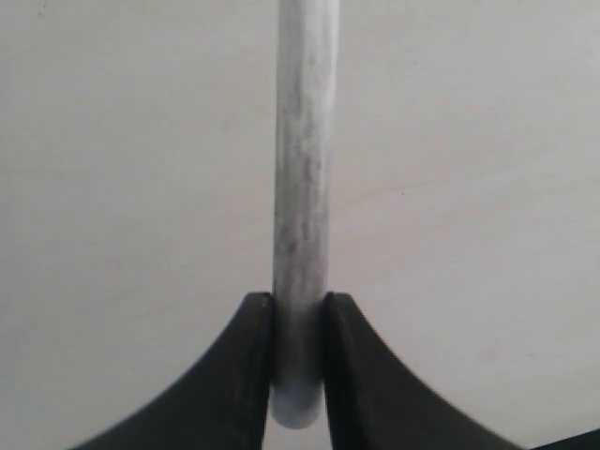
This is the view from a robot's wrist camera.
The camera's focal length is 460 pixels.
Prompt: What is the direct line distance between the surface at <268, 87> and the surface at <29, 29>?
Response: about 12.7 centimetres

Prompt: I want to know how far the surface at <552, 62> is from the surface at <399, 186>.
Response: about 10.4 centimetres

Prompt: depth check: the surface at <296, 337> vs the surface at <250, 228>, which is farther
Response: the surface at <250, 228>

Prompt: What's the length of the vector from the surface at <502, 279> to the surface at <296, 337>?
Response: about 21.0 centimetres

Prompt: At what distance from the camera does the surface at <268, 87> appear?
Response: about 25.1 centimetres

Prompt: How far is the surface at <502, 279> from where the picture was taken?
Response: about 27.7 centimetres

Prompt: How far away does the surface at <399, 186> sit from the point where this was shot?
Response: about 26.4 centimetres

Prompt: Quick one: depth of the surface at <29, 29>?
Response: about 24.2 centimetres

